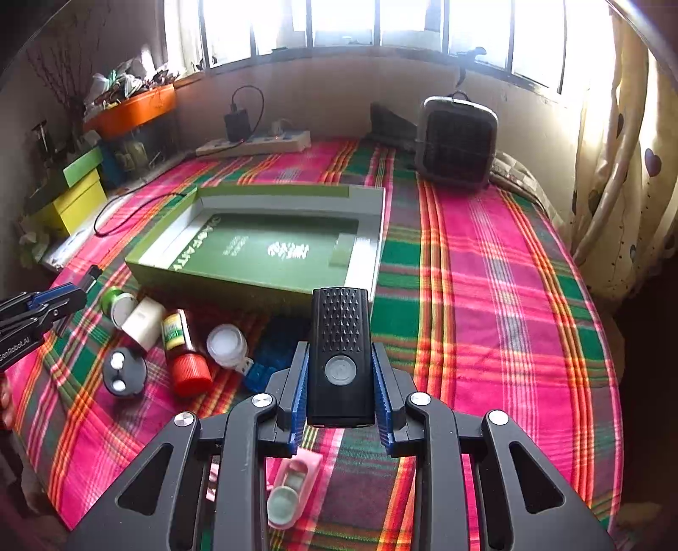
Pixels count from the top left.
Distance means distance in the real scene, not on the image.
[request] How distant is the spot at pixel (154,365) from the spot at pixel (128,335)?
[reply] Around 3.4 centimeters.
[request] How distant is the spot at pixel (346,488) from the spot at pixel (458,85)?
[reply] Around 60.7 centimeters.
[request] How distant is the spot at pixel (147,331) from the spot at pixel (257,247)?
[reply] Around 13.4 centimeters.
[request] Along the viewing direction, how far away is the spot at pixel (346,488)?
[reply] It's 11.4 centimeters away.
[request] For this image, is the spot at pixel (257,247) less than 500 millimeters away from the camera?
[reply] Yes.
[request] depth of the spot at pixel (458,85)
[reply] The camera is 35.8 centimeters from the spot at pixel (458,85).
